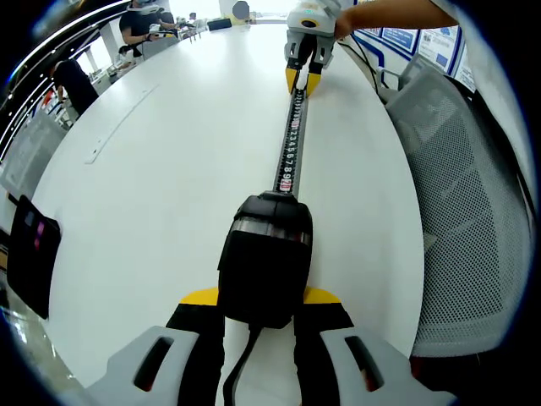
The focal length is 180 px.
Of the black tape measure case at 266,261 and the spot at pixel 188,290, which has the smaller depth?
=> The nearer to the camera, of the black tape measure case at 266,261 and the spot at pixel 188,290, is the black tape measure case at 266,261.
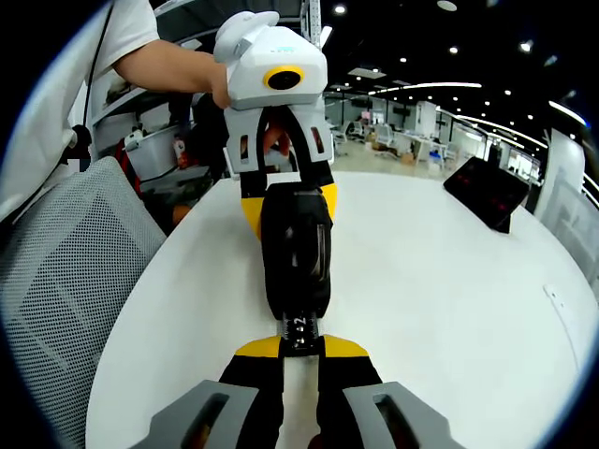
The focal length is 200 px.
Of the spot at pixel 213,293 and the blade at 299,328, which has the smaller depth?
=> The nearer to the camera, of the spot at pixel 213,293 and the blade at 299,328, is the blade at 299,328.
